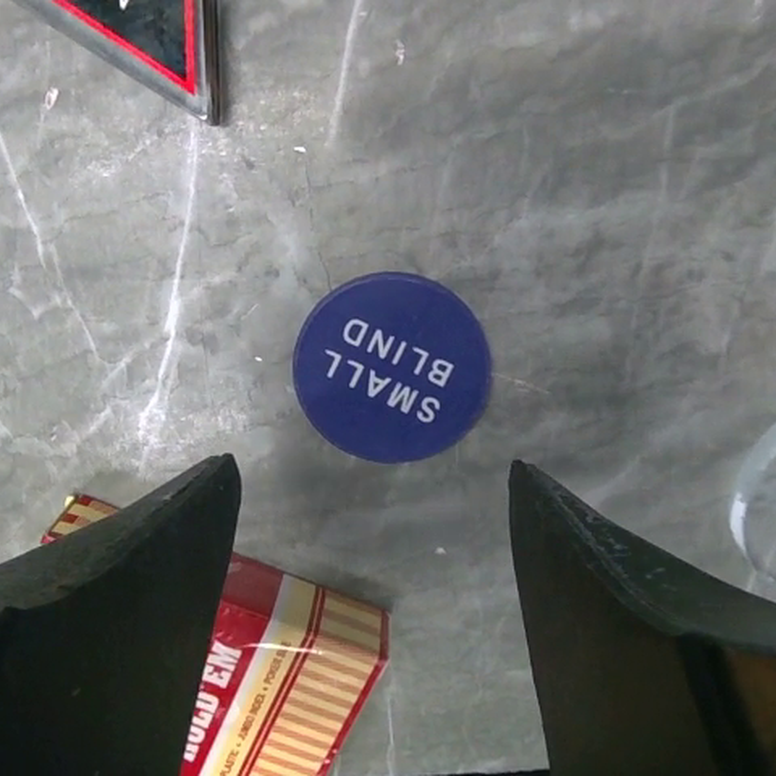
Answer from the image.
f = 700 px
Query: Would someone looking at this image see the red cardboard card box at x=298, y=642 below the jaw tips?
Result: yes
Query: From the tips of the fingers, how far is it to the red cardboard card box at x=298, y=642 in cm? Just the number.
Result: 5.6
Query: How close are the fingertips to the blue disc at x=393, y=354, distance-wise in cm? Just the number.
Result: 3.3
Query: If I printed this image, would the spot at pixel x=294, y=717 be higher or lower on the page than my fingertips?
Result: lower
